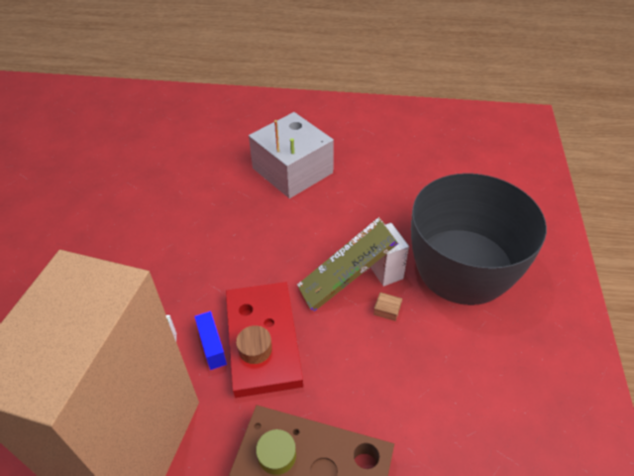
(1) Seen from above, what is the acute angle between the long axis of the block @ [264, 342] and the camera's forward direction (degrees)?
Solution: 9 deg
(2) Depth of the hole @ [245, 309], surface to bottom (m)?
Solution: 0.016 metres
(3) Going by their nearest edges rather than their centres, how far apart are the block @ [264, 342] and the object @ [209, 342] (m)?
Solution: 0.007 metres
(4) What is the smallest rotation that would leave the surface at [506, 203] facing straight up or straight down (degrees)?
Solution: 84 deg
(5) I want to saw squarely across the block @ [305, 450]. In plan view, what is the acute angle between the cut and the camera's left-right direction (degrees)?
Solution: 73 deg
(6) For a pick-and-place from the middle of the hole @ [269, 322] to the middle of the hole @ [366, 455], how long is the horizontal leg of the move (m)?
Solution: 0.209 metres
